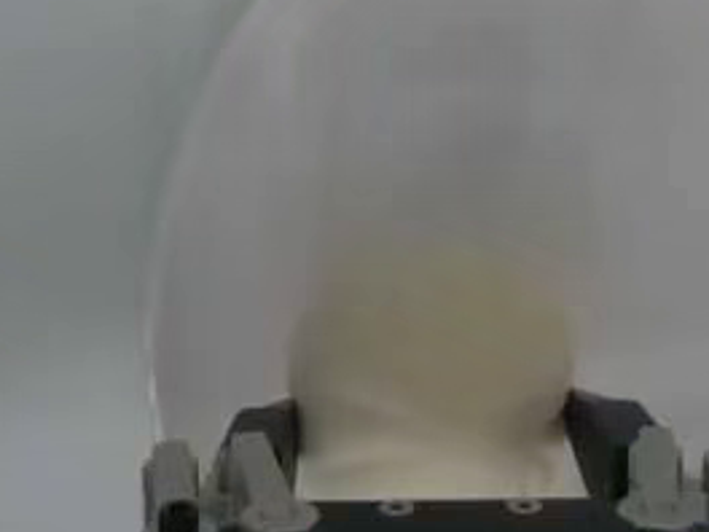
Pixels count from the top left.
Point (159, 47) lies at roughly 245 mm from the camera.
A string stretched from point (119, 498) to point (20, 460) would measure 29 mm.
The camera sees point (22, 28) at a depth of 242 mm.
The direct distance between point (159, 47) and point (143, 151) works out to 29 mm.
In the real scene, point (653, 79) and point (22, 28) are separated by 176 mm, point to point.
